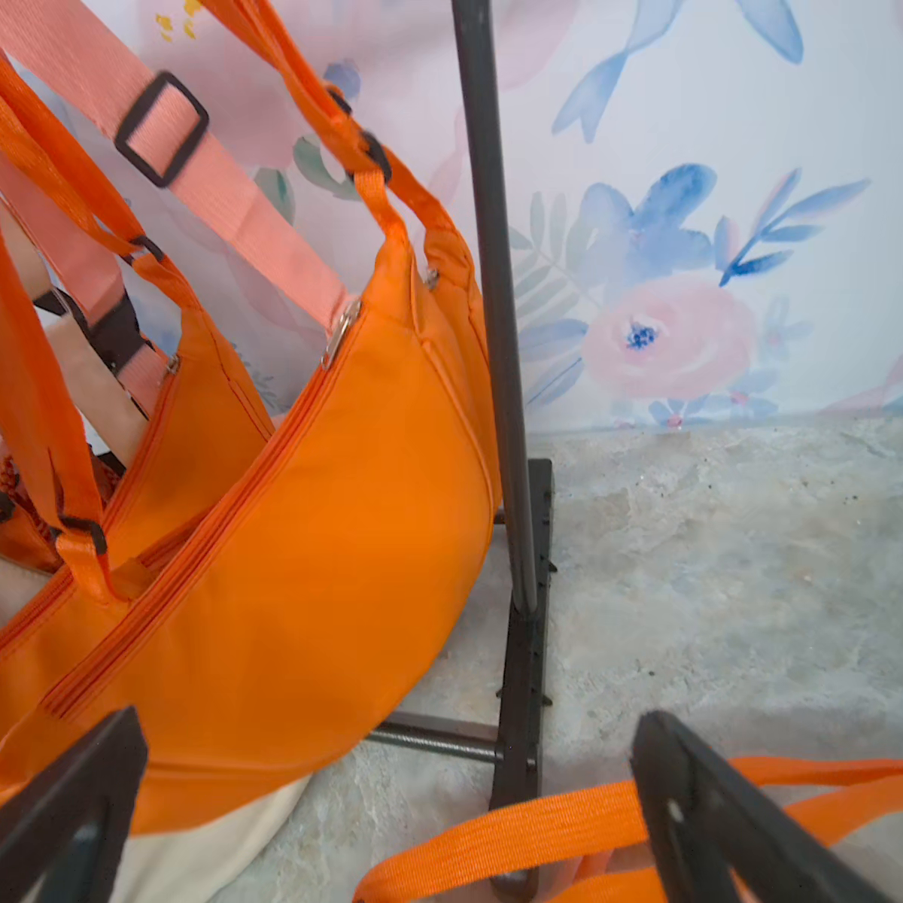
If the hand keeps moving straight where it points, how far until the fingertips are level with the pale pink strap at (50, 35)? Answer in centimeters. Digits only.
19.4
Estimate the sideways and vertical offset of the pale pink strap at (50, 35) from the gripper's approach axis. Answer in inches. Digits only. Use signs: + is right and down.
[-5.7, -5.5]
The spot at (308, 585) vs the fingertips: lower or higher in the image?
higher
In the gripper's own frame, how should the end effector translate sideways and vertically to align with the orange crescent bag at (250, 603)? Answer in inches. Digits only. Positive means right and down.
[-2.6, 2.8]
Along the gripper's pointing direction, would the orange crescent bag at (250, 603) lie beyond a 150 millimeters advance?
no
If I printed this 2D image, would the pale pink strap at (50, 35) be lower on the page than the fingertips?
no
